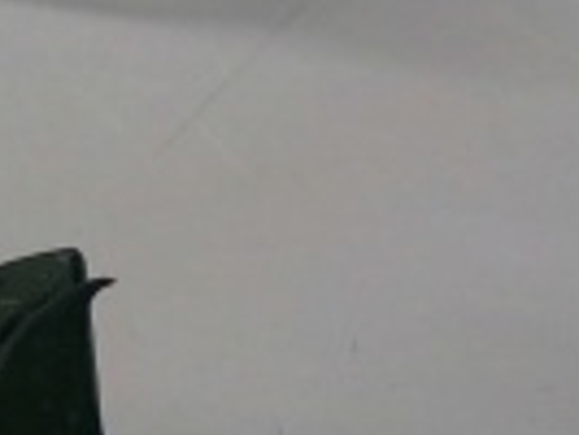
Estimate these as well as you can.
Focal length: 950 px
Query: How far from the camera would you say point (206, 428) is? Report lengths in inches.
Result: 6.7 in.
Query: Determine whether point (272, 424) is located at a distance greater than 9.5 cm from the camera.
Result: Yes.
